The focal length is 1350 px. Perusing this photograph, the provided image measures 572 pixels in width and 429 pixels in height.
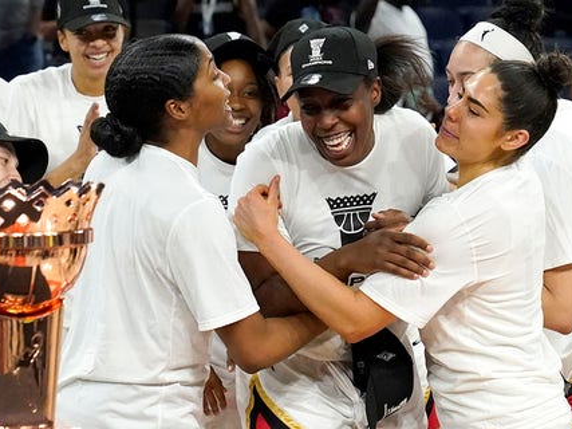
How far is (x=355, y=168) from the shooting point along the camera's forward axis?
3.79m

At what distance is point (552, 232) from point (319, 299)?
778 millimetres

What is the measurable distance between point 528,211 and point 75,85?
94.3 inches

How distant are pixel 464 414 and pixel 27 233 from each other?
1.57 meters

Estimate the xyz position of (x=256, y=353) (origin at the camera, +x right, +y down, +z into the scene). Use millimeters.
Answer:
(-72, 337, 3291)

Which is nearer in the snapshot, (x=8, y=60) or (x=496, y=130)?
(x=496, y=130)

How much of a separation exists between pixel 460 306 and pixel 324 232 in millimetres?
532

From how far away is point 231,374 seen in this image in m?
4.49

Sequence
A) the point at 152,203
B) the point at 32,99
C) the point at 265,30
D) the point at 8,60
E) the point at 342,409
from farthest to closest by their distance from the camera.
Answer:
the point at 265,30 > the point at 8,60 > the point at 32,99 > the point at 342,409 > the point at 152,203

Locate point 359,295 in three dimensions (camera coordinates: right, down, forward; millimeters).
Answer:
(183, 201, 3357)

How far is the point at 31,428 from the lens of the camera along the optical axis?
2288 millimetres

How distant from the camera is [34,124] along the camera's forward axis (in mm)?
5158

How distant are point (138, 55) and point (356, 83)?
2.09ft

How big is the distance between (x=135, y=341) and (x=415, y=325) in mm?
683

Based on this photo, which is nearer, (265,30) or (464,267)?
(464,267)

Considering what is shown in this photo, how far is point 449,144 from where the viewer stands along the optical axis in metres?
3.46

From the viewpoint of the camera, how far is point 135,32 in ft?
29.1

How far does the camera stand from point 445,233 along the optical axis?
3.31 metres

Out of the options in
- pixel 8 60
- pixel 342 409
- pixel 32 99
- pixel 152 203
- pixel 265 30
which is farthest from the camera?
pixel 265 30

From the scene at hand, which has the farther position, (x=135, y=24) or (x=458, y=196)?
(x=135, y=24)

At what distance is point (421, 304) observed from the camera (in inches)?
130

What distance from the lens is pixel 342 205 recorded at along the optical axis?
3.79m

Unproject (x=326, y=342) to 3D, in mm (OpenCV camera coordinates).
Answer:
(112, 356, 3771)
